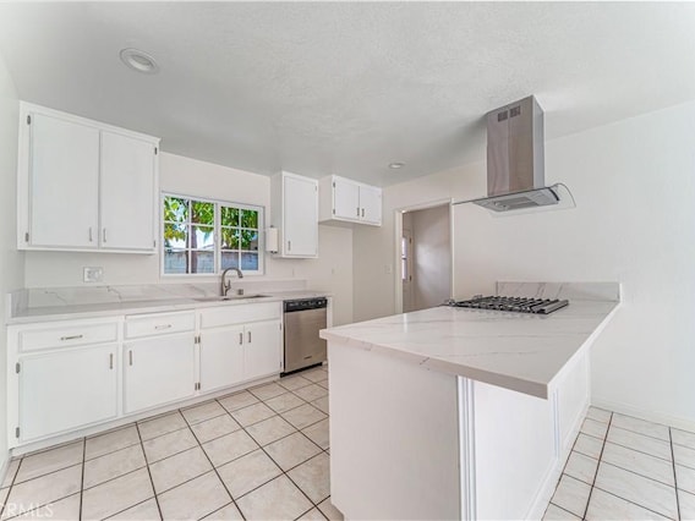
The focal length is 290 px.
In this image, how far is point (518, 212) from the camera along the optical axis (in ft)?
8.46

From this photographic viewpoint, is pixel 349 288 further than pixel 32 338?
Yes

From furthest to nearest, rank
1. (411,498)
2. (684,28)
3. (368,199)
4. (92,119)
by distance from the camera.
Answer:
(368,199) → (92,119) → (684,28) → (411,498)

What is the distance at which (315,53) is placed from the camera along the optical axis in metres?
1.53

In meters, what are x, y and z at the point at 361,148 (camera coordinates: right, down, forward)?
(0.12, -1.09, 2.83)

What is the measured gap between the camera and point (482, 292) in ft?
10.4

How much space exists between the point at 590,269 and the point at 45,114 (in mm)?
4336

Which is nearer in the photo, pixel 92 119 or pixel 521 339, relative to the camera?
pixel 521 339

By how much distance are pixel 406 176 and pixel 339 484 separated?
10.8 ft

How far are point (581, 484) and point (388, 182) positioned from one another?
11.0ft

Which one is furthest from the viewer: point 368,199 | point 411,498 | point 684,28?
point 368,199

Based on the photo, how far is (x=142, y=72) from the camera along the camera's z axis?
63.8 inches

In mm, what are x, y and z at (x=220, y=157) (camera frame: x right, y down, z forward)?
(-1321, -1071, 2933)

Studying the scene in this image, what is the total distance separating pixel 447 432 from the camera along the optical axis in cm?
97

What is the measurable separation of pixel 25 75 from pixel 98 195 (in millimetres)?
786

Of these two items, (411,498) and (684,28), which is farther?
(684,28)

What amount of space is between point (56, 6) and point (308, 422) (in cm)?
272

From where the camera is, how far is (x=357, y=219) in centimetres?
391

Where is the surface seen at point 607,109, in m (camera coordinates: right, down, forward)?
(1.91, -1.12, 2.26)

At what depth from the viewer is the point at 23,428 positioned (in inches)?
65.5

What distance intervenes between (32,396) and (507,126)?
362cm

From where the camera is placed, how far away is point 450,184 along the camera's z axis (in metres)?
3.44

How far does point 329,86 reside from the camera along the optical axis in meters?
1.81
